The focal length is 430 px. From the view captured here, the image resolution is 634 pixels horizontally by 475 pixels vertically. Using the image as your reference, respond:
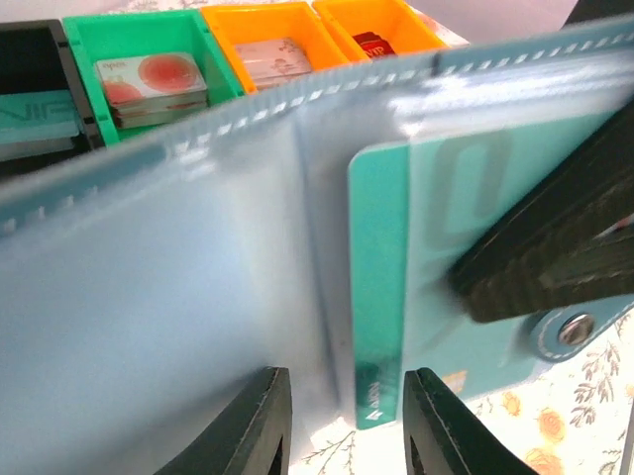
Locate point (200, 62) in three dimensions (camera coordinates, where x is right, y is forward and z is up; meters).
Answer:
(-0.115, 0.432, 0.174)

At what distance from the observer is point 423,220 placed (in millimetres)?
73

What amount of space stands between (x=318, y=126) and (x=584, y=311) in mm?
83

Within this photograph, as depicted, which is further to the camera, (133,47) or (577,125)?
(133,47)

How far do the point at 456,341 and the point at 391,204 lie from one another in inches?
1.84

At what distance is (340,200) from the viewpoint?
7.0 cm

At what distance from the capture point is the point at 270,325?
0.09 metres

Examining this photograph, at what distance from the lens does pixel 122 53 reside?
420 millimetres

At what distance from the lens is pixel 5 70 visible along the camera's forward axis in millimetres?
385

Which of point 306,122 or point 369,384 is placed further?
point 369,384

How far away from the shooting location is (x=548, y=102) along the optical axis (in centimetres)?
6.5

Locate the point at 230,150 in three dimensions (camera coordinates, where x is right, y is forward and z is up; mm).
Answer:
(-12, 62, 12)

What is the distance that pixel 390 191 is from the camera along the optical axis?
0.07m

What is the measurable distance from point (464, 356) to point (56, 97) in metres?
0.44

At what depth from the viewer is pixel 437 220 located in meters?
0.07

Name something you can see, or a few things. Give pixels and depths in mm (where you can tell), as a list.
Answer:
- black bin (57, 69)
- green bin (148, 24): 412 mm
- teal credit card (379, 297): 82 mm

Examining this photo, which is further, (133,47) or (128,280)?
(133,47)

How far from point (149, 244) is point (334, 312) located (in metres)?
0.04
